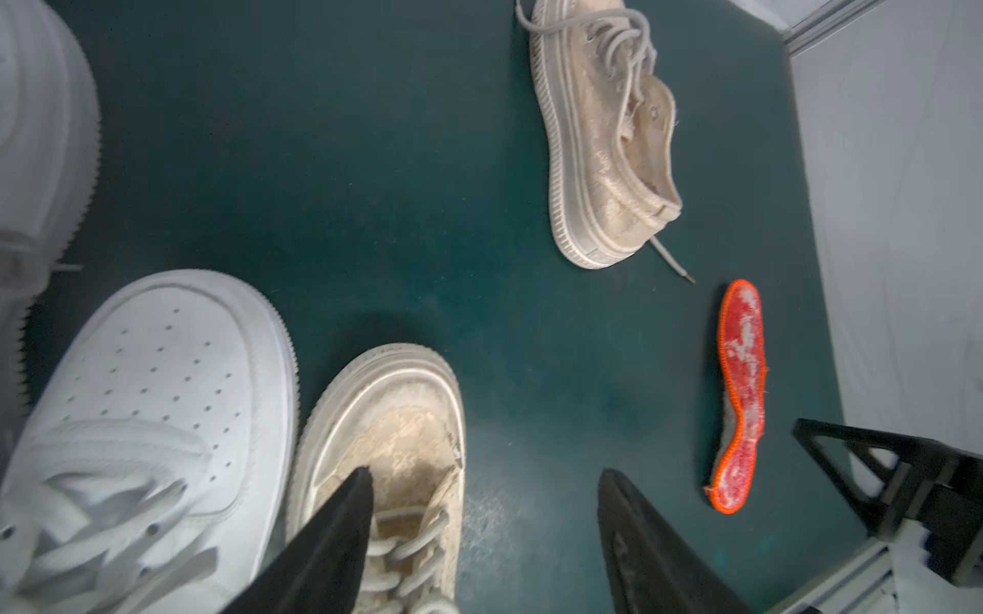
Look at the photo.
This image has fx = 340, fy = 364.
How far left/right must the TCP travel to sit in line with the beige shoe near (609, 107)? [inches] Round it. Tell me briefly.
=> 4 inches right, more or less.
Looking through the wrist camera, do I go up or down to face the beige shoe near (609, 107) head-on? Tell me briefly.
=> Up.
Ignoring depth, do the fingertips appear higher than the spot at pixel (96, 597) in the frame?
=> Yes.
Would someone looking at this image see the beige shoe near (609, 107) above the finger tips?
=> Yes.
